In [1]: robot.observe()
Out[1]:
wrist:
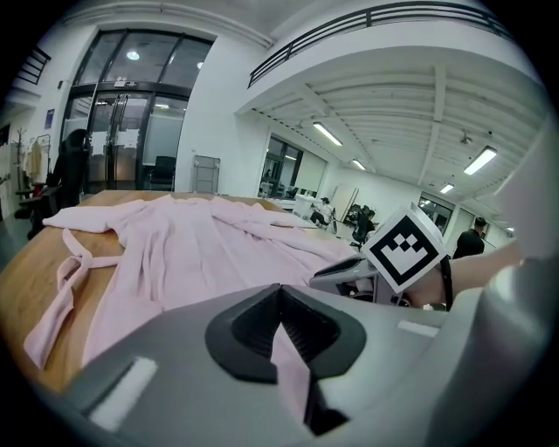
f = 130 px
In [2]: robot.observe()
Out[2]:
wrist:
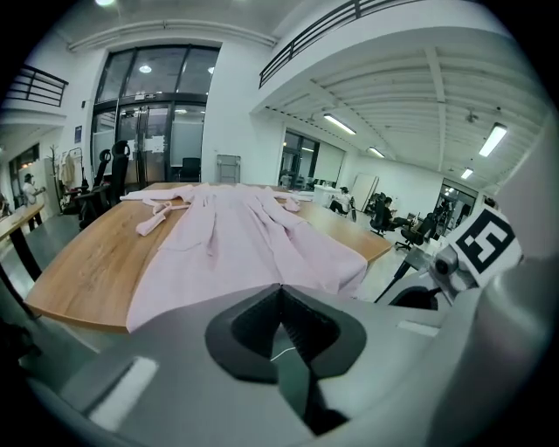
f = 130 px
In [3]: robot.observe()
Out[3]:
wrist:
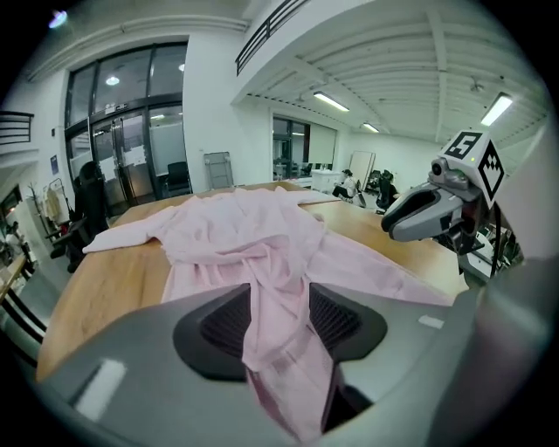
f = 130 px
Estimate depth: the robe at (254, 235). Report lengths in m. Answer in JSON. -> {"answer_m": 0.29}
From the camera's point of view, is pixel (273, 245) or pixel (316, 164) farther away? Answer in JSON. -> {"answer": "pixel (316, 164)"}
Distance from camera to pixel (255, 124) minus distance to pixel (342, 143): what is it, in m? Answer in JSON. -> {"answer_m": -2.02}
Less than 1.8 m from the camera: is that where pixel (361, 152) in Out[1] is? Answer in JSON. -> {"answer": false}
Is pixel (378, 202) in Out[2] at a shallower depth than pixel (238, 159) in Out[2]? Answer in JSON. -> {"answer": true}
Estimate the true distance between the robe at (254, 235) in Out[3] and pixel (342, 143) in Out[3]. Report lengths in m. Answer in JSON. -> {"answer_m": 6.80}
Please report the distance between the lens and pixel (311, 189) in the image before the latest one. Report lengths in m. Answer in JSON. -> {"answer_m": 5.57}
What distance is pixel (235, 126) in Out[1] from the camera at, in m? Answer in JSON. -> {"answer_m": 2.98}
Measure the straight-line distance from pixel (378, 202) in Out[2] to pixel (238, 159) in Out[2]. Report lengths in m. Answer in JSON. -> {"answer_m": 3.82}
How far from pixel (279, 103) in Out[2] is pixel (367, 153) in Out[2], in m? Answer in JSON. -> {"answer_m": 4.82}
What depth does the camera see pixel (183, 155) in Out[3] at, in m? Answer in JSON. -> {"answer_m": 2.77}
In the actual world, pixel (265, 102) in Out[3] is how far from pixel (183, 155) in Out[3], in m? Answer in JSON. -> {"answer_m": 2.69}
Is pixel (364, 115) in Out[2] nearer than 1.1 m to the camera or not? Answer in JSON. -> {"answer": false}
